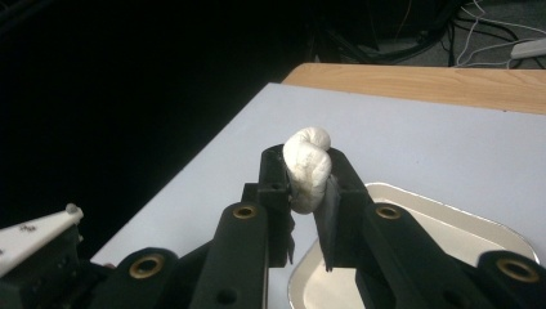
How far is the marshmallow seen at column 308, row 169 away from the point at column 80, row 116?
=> Roughly 32.7 inches.
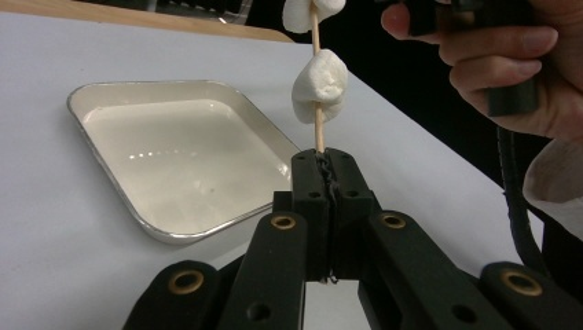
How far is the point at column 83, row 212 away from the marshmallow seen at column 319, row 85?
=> Roughly 5.9 inches.
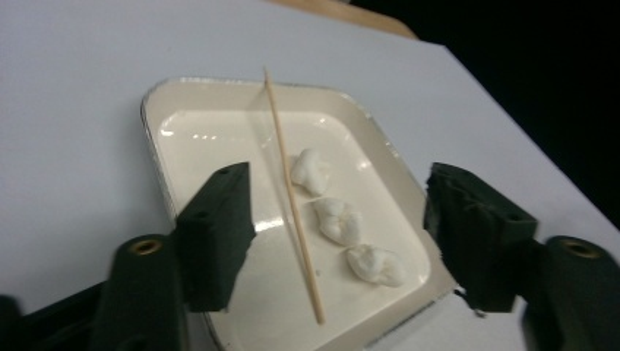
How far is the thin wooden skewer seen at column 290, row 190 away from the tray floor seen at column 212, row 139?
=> Roughly 2.0 inches.
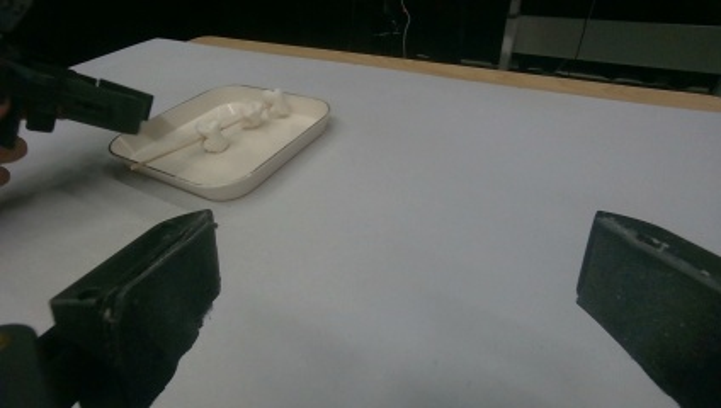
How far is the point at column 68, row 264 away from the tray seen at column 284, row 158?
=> Roughly 6.1 inches.
